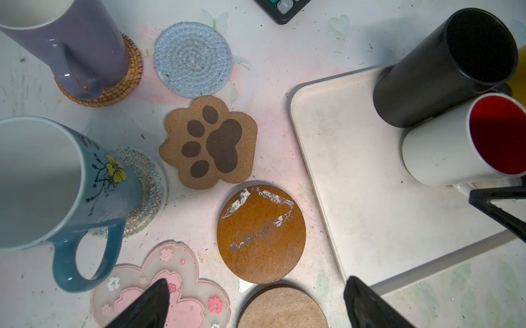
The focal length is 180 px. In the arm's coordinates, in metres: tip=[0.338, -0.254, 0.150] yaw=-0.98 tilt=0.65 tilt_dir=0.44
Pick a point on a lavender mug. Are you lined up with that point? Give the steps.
Lavender mug: at (68, 32)
Going straight down, the gripper lands at: (242, 243)
Error right in the image ≈ -0.160 m
Error up in the image ≈ 0.183 m
Image right, in the arm's axes = (cos(yaw), sin(yaw)) = (cos(-0.98), sin(-0.98)) = (0.557, -0.830)
Image up, in the arm's axes = (-sin(yaw), cos(yaw)) = (0.830, 0.557)
Move = error right × image right + error up × image up = -0.160 × (0.557, -0.830) + 0.183 × (0.830, 0.557) = (0.063, 0.235) m
New position = tip + move = (0.338, -0.254) + (0.063, 0.235) = (0.401, -0.019) m
Length of the move = √(0.063² + 0.235²) = 0.243 m
Lined up (within 0.02 m)? 0.243 ≥ 0.02, so no
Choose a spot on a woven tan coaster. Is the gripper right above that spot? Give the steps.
Woven tan coaster: at (114, 93)
Going straight down, the gripper lands at: (242, 243)
Error right in the image ≈ -0.166 m
Error up in the image ≈ 0.175 m
Image right, in the arm's axes = (cos(yaw), sin(yaw)) = (cos(-0.98), sin(-0.98)) = (0.557, -0.830)
Image up, in the arm's axes = (-sin(yaw), cos(yaw)) = (0.830, 0.557)
Move = error right × image right + error up × image up = -0.166 × (0.557, -0.830) + 0.175 × (0.830, 0.557) = (0.053, 0.235) m
New position = tip + move = (0.338, -0.254) + (0.053, 0.235) = (0.391, -0.019) m
Length of the move = √(0.053² + 0.235²) = 0.241 m
Lined up (within 0.02 m)? 0.241 ≥ 0.02, so no
